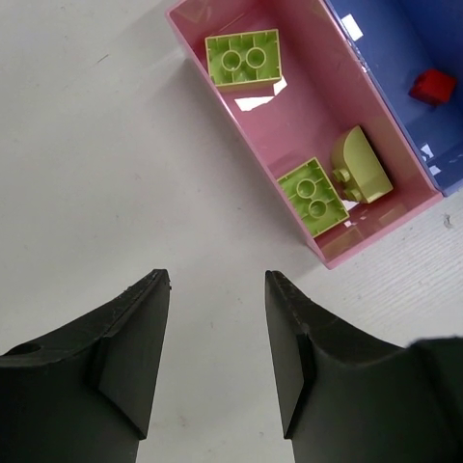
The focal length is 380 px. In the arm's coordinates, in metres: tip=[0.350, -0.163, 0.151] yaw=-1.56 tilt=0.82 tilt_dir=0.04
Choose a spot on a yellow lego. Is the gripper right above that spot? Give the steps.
Yellow lego: pixel (357, 168)
Going straight down, the gripper lands at: (228, 244)
Error right in the image ≈ 0.086 m
Error up in the image ≈ 0.052 m
Image right, in the arm's axes = (cos(yaw), sin(yaw)) = (cos(-1.56), sin(-1.56)) = (0.011, -1.000)
Image up, in the arm's axes = (-sin(yaw), cos(yaw)) = (1.000, 0.011)
Move = error right × image right + error up × image up = 0.086 × (0.011, -1.000) + 0.052 × (1.000, 0.011) = (0.053, -0.085) m
New position = tip + move = (0.350, -0.163) + (0.053, -0.085) = (0.403, -0.248) m
Distance to move = √(0.053² + (-0.085)²) = 0.100 m
Lined up (within 0.02 m)? 0.100 ≥ 0.02, so no
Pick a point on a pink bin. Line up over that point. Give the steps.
Pink bin: pixel (290, 121)
Going straight down, the gripper lands at: (228, 244)
Error right in the image ≈ 0.046 m
Error up in the image ≈ 0.089 m
Image right, in the arm's axes = (cos(yaw), sin(yaw)) = (cos(-1.56), sin(-1.56)) = (0.011, -1.000)
Image up, in the arm's axes = (-sin(yaw), cos(yaw)) = (1.000, 0.011)
Move = error right × image right + error up × image up = 0.046 × (0.011, -1.000) + 0.089 × (1.000, 0.011) = (0.090, -0.045) m
New position = tip + move = (0.350, -0.163) + (0.090, -0.045) = (0.440, -0.208) m
Distance to move = √(0.090² + (-0.045)²) = 0.101 m
Lined up before the move (within 0.02 m)? 0.101 ≥ 0.02, so no
